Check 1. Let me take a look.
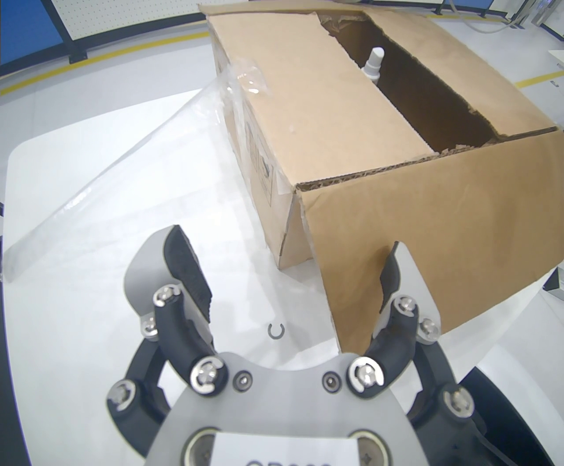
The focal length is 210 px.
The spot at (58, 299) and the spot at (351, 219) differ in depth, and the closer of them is the spot at (351, 219).
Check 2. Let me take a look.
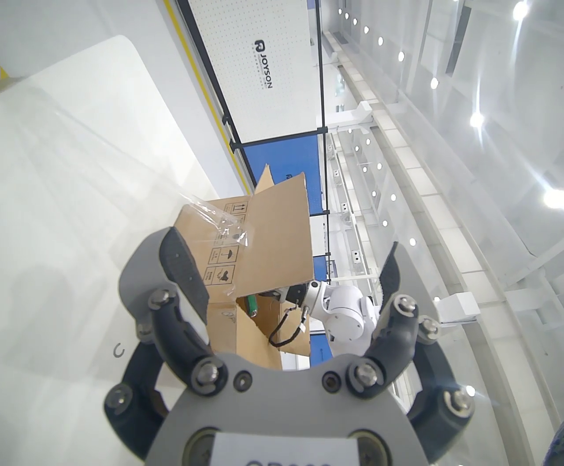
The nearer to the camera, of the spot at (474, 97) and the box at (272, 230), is the box at (272, 230).
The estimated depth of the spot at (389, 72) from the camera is 619.8 cm.
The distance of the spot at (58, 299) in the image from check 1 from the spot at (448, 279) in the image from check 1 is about 38.7 cm.
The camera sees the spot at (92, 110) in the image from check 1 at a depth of 121.3 cm.
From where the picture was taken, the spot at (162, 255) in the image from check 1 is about 8.6 cm away.
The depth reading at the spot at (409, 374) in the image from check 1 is 22.5 cm.
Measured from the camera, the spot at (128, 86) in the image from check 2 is 33.5 cm away.
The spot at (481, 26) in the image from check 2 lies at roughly 322.8 cm from the camera.
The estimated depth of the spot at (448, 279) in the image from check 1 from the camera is 14.6 cm.
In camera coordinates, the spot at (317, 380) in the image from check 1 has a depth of 5.7 cm.
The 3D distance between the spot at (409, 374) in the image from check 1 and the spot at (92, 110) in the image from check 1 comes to 190.7 cm.
